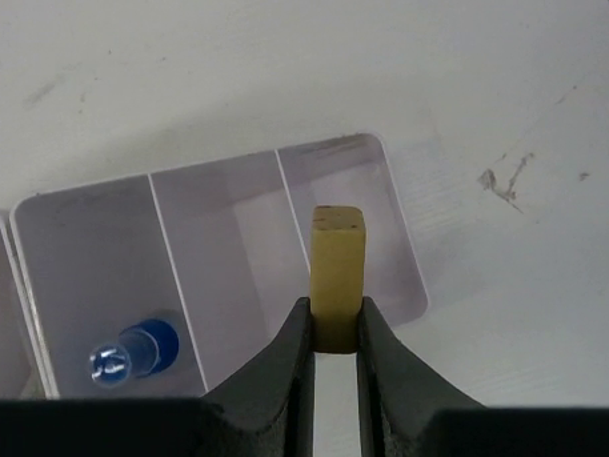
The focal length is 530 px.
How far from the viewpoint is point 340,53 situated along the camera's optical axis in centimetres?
32.5

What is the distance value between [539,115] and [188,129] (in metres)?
0.216

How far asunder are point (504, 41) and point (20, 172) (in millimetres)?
319

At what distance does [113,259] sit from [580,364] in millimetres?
261

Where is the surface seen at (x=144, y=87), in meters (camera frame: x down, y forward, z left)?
(-0.091, 0.344, 0.102)

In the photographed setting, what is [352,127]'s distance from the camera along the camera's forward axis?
1.056ft

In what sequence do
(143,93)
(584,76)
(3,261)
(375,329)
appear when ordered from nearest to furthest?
(375,329) → (3,261) → (584,76) → (143,93)

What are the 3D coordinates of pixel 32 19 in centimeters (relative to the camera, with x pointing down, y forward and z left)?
(-13.8, 35.8, 17.9)

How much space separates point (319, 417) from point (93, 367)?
16.0 centimetres

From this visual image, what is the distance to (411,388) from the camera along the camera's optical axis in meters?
0.083

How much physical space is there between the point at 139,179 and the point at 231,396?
157 millimetres

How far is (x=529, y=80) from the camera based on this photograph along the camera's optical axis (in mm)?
307

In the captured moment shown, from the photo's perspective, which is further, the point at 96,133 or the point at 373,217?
the point at 96,133

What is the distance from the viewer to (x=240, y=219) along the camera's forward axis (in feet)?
1.071

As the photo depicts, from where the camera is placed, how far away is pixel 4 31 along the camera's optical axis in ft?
1.184

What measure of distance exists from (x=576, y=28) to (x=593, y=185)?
3.78 inches

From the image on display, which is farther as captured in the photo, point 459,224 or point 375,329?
point 459,224

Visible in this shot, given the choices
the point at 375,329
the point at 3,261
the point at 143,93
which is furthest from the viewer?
the point at 143,93

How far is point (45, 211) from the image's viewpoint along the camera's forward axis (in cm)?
21.4

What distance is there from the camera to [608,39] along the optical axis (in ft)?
0.987

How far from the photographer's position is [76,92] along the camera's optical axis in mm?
351

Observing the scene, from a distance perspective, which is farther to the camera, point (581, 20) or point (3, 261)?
point (581, 20)

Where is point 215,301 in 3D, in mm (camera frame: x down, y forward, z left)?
(33, 237, 39)
